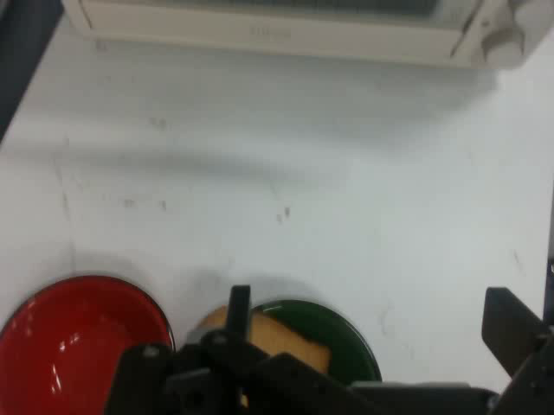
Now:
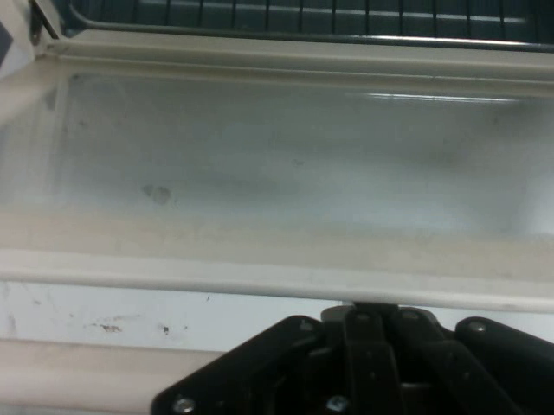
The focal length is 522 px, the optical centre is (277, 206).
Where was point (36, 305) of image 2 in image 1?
[80, 186]
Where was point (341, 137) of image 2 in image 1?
[278, 88]
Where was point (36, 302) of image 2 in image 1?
[80, 184]
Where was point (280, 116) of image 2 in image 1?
[238, 74]
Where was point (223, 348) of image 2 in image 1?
[199, 213]
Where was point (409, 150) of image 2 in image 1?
[320, 98]
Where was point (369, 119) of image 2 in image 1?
[296, 78]
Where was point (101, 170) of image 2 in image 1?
[121, 105]
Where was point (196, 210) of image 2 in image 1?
[183, 131]
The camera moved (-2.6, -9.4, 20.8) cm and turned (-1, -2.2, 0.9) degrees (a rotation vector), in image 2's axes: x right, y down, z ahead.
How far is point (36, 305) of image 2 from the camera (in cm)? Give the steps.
Match in image 1: (80, 186)
Lens distortion: small
With the camera's turn undone = (80, 186) rotated by (1, 2.2, -0.9) degrees = (102, 180)
Shift in y = 180 - 305 = -125 px
Pixels from centre = 180 - 206 = -26 px
Depth = (focal length * move down - pixels from centre * move ahead) / shift = (522 * (-9.4) - (-26) * 20.8) / (-125) = (-4906.8 - (-540.8)) / (-125) = -4366 / (-125) = 34.9 cm
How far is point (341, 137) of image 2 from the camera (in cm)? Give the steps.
Match in image 1: (278, 88)
Lens distortion: small
With the camera's turn undone = (278, 88) rotated by (1, 2.2, -0.9) degrees = (296, 78)
Shift in y = 78 - 137 = -59 px
Pixels from centre = 78 - 206 = -128 px
Depth = (focal length * move down - pixels from centre * move ahead) / shift = (522 * (-9.4) - (-128) * 20.8) / (-59) = (-4906.8 - (-2662.4)) / (-59) = -2244.4 / (-59) = 38.0 cm
